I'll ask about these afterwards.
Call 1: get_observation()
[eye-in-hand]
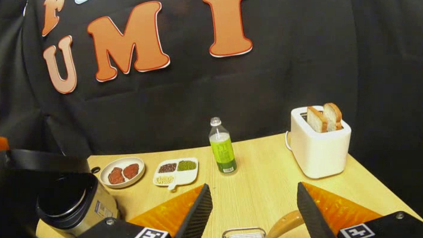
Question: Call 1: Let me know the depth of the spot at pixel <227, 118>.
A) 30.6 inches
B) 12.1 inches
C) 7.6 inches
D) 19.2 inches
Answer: A

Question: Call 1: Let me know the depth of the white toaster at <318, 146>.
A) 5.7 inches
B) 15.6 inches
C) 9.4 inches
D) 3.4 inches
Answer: B

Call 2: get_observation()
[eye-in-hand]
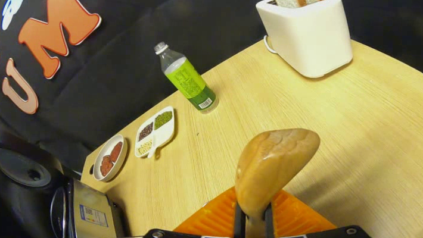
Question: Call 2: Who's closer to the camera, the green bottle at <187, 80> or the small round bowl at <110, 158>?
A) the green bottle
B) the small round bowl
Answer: A

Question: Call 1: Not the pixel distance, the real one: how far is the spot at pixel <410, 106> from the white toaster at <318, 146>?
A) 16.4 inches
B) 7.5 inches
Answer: A

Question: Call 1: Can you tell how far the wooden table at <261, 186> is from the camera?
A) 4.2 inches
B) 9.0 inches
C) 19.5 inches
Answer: C

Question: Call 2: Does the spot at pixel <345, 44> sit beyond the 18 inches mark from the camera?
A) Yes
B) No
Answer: B

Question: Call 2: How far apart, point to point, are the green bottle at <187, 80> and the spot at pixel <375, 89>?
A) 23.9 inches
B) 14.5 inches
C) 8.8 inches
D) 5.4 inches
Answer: B

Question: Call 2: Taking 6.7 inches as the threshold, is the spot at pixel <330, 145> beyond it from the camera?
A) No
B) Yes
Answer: B

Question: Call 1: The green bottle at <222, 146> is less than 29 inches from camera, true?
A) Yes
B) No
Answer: A

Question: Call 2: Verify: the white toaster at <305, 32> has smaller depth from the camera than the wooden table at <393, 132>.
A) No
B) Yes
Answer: A

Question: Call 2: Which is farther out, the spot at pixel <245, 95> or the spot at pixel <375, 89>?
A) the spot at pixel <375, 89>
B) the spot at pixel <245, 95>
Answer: B

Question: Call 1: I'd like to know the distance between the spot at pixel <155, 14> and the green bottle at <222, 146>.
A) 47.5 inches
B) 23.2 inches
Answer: B

